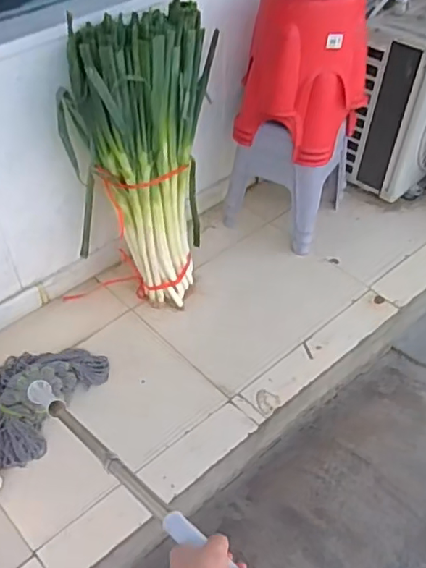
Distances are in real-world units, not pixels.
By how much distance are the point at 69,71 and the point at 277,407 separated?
3.119 ft

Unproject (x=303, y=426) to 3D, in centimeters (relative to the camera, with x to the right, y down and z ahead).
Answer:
(27.1, 42.7, 166.4)

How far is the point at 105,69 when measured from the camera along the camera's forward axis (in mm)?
1241

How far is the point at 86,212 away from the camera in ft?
5.16

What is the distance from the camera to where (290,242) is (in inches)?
73.10

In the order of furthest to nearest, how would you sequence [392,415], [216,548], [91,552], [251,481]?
1. [392,415]
2. [251,481]
3. [91,552]
4. [216,548]

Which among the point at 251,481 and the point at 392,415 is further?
the point at 392,415

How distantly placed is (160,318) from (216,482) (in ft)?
1.64

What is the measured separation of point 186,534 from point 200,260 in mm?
1171

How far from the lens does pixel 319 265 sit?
5.960ft

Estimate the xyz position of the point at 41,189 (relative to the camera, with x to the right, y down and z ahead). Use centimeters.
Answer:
(-44.5, -24.1, 147.6)

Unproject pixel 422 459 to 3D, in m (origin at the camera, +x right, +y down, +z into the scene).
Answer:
(0.600, 0.506, 1.604)

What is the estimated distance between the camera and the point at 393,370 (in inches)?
70.57

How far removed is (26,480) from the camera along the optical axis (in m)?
1.28

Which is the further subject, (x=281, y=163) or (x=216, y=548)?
(x=281, y=163)

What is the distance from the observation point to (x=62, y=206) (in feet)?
5.11

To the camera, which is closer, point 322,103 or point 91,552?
point 91,552

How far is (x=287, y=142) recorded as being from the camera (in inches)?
65.99

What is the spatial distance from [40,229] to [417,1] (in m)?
1.42

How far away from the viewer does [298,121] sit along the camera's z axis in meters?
1.61

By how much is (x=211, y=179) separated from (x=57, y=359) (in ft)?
2.85

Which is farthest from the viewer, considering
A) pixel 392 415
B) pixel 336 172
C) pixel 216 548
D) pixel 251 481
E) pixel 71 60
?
pixel 336 172

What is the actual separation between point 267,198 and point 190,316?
0.64 m
